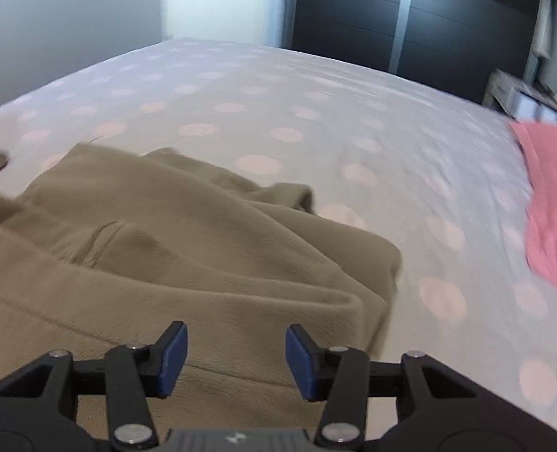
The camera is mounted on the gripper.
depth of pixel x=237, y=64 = 44.7 in
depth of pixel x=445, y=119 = 38.1 in
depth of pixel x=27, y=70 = 54.5 in
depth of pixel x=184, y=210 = 14.5 in
